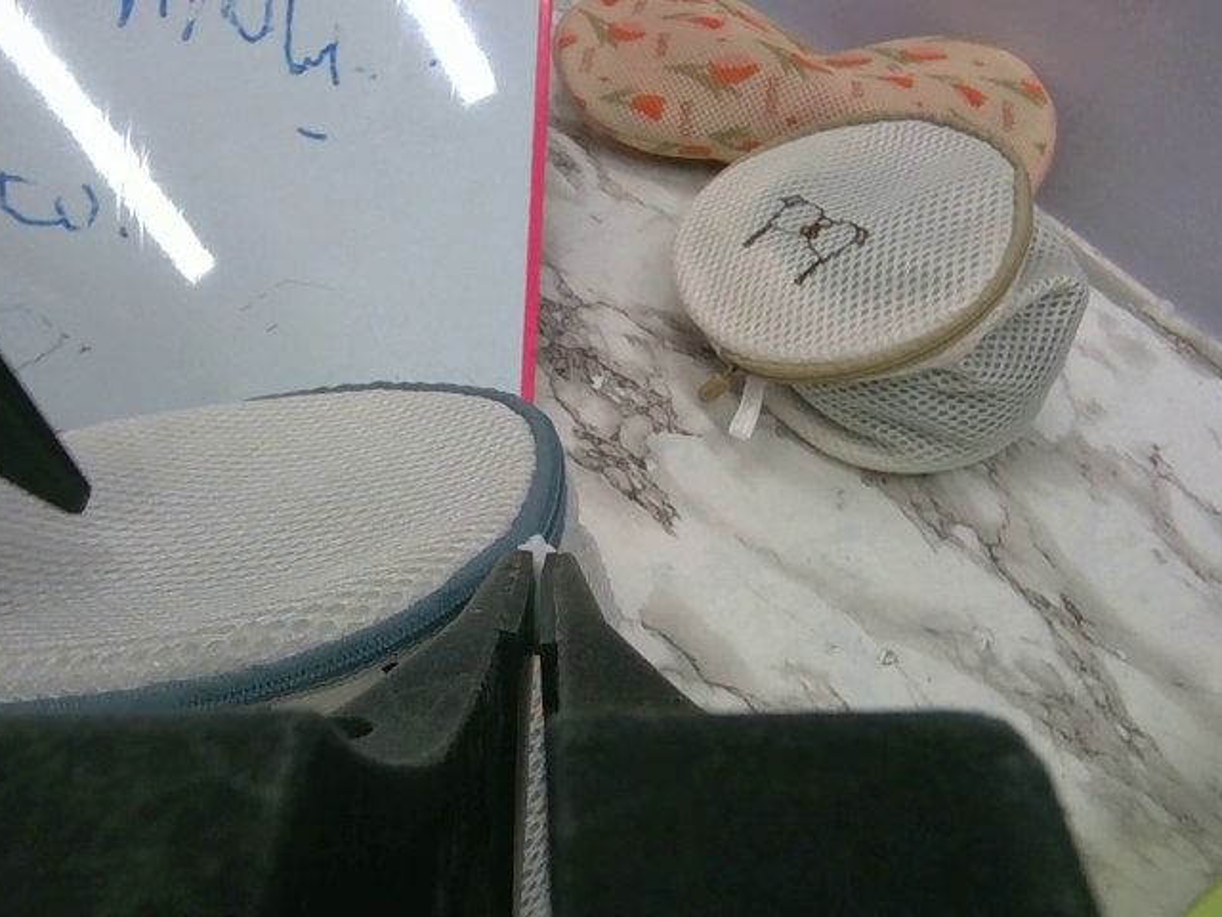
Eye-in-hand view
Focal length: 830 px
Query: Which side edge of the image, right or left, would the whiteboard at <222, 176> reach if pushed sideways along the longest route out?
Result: right
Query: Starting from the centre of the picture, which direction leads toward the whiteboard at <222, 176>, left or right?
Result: left
